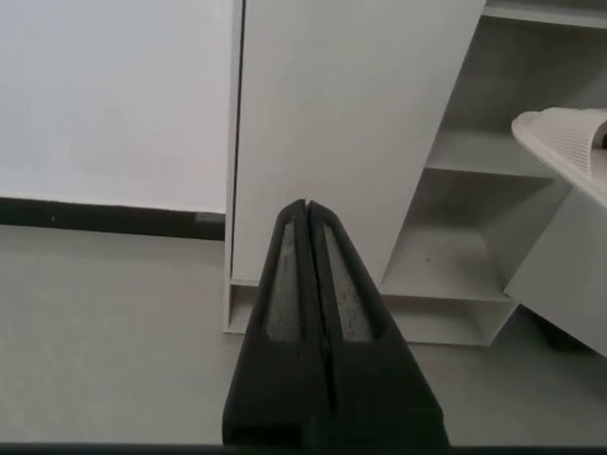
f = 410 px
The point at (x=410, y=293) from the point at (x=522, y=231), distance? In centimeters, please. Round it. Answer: The distance separating the point at (x=410, y=293) and the point at (x=522, y=231) is roughly 18 cm.
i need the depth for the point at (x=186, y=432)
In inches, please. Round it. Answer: The distance from the camera to the point at (x=186, y=432) is 21 in.
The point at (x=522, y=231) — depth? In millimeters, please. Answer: The point at (x=522, y=231) appears at a camera distance of 619 mm.
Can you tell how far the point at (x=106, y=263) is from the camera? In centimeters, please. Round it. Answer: Relative to the camera, the point at (x=106, y=263) sits at a depth of 70 cm.
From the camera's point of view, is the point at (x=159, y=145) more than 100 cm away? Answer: nope
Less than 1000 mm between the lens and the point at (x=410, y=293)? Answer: yep
